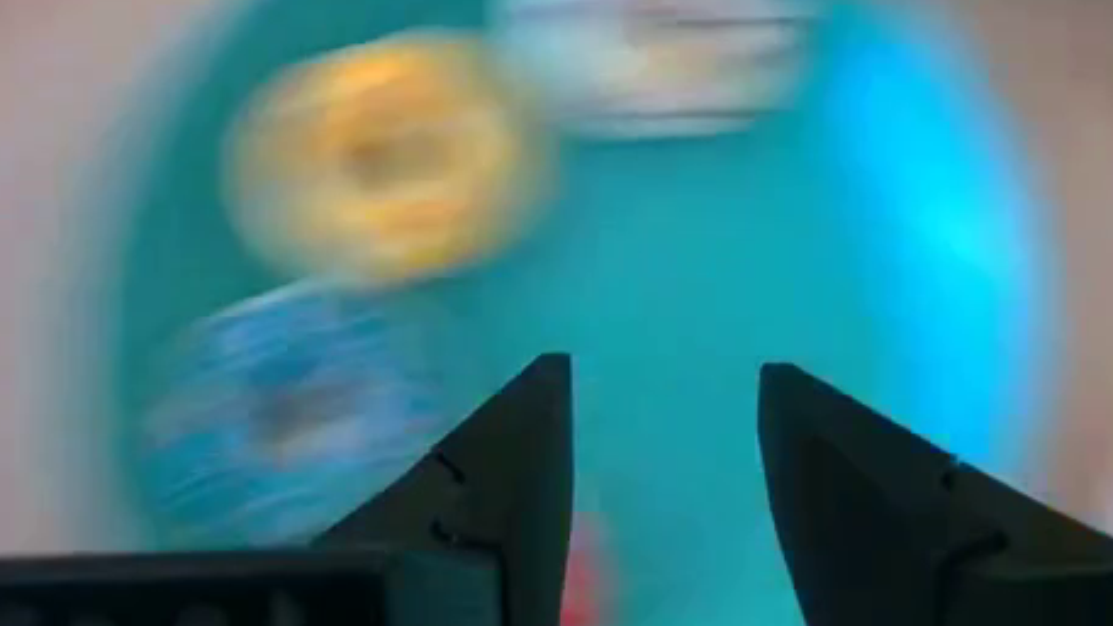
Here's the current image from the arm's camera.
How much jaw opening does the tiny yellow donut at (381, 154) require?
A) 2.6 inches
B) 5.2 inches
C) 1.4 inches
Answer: A
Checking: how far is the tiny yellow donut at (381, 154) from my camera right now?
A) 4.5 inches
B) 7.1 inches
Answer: B
